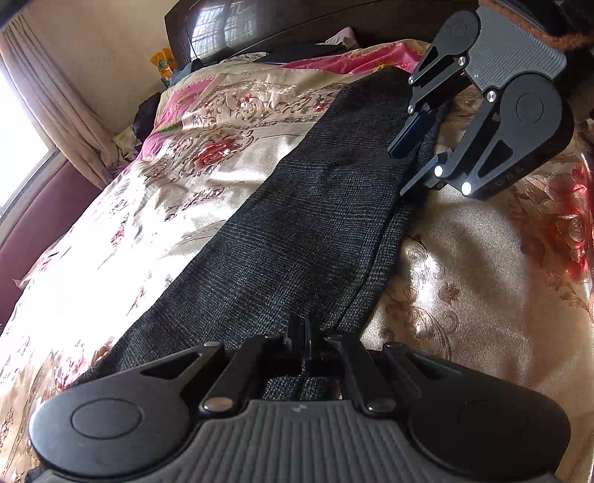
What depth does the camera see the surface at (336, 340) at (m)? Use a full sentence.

The distance from the camera to the surface at (336, 340) is 0.106 m.

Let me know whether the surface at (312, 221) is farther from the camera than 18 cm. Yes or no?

yes

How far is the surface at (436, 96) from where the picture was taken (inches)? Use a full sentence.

The surface at (436, 96) appears at a camera distance of 6.3 in.

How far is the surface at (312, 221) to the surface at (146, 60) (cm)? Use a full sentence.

The distance of the surface at (312, 221) from the surface at (146, 60) is about 199.9 cm.

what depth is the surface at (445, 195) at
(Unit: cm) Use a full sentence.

Measured from the camera, the surface at (445, 195) is 18.9 cm away.

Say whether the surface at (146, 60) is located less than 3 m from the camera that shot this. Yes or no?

yes

